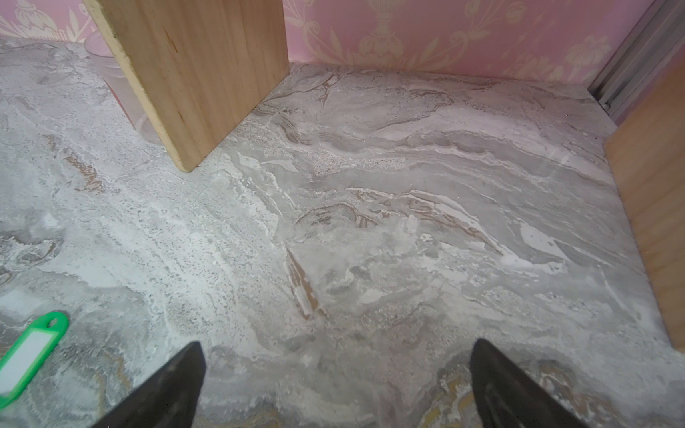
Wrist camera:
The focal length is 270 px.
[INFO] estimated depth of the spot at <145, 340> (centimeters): 16.5
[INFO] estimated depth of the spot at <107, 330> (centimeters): 16.8
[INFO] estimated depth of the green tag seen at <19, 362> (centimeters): 15.4
